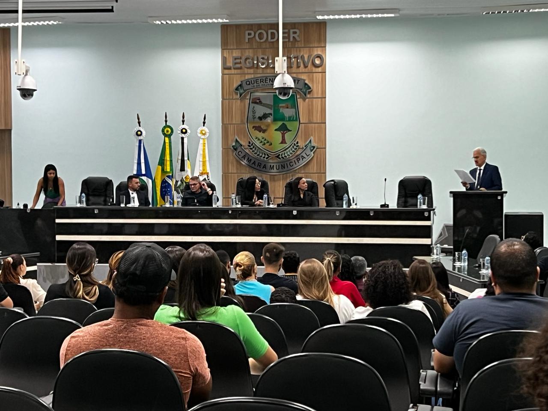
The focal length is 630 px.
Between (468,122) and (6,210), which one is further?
(468,122)

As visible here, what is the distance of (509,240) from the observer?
105 inches

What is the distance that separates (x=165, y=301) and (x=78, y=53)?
8.88 metres

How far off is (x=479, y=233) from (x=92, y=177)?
5.98 meters

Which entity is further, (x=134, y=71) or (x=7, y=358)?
(x=134, y=71)

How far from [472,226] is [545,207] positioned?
3947 mm

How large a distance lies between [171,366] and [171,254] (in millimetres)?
1928

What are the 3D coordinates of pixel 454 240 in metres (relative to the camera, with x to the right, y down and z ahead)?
(2.17, 0.43, 7.61)

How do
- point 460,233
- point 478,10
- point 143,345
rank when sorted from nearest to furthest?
point 143,345 → point 460,233 → point 478,10

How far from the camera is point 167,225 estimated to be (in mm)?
8656

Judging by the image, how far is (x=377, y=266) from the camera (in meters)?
3.29

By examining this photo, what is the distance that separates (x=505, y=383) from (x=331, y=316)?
156cm

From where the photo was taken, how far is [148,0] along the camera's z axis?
998 cm

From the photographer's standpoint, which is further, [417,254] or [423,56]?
[423,56]

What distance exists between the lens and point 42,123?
11812 millimetres

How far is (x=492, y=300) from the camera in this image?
2510mm

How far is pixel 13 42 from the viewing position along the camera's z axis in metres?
11.8

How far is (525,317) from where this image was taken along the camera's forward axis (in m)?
2.43

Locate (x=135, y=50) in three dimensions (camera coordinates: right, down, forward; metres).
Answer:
(-2.55, -2.85, 11.62)

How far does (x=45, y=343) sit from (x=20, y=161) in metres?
10.2

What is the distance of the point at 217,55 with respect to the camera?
1145cm

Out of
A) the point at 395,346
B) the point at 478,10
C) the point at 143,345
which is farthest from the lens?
the point at 478,10

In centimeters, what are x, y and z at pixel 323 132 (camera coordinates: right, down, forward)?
(89, -131, 1125)
